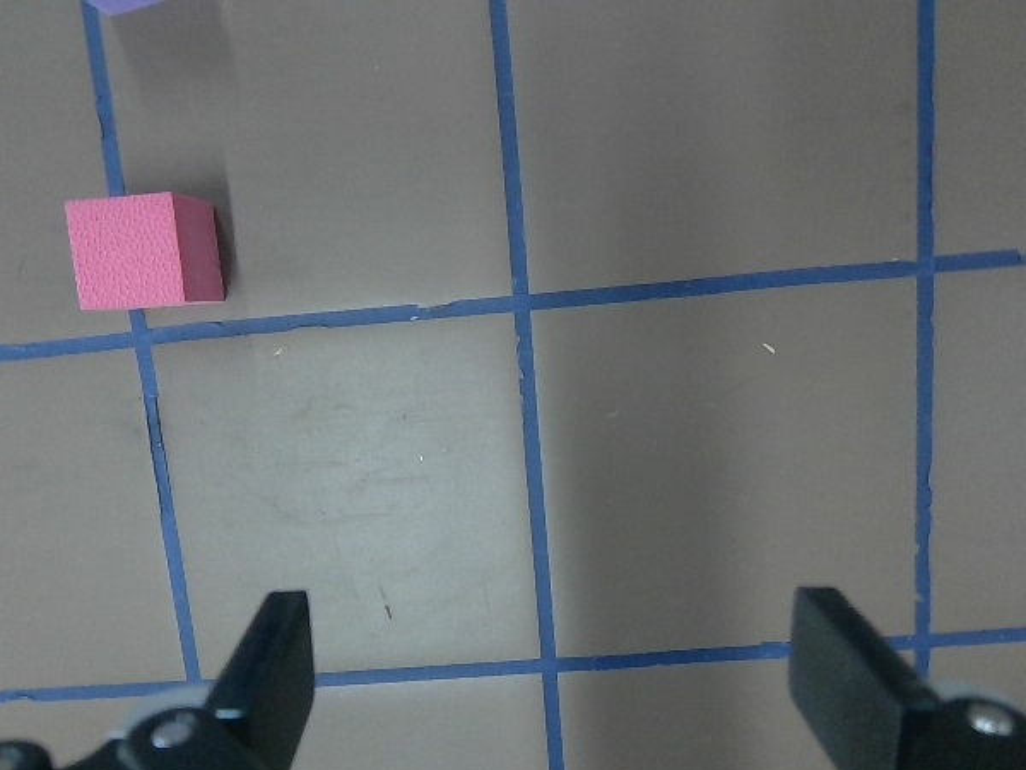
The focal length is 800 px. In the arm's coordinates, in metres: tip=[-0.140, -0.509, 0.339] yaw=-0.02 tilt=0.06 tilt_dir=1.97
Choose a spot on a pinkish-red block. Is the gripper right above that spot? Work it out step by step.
Pinkish-red block: at (146, 252)
Going straight down, the gripper lands at: (539, 389)
Offset right in the image ≈ -0.214 m
Offset up in the image ≈ 0.086 m
Image right, in the arm's axes = (cos(yaw), sin(yaw)) = (cos(-0.02), sin(-0.02)) = (1.000, -0.020)
Image up, in the arm's axes = (-sin(yaw), cos(yaw)) = (0.020, 1.000)
Move = offset right × image right + offset up × image up = -0.214 × (1.000, -0.020) + 0.086 × (0.020, 1.000) = (-0.212, 0.090) m
Target = tip + move = (-0.140, -0.509) + (-0.212, 0.090) = (-0.352, -0.419) m
Length of the move = √((-0.212)² + 0.090²) = 0.230 m
Lined up (within 0.02 m)? 0.230 ≥ 0.02, so no
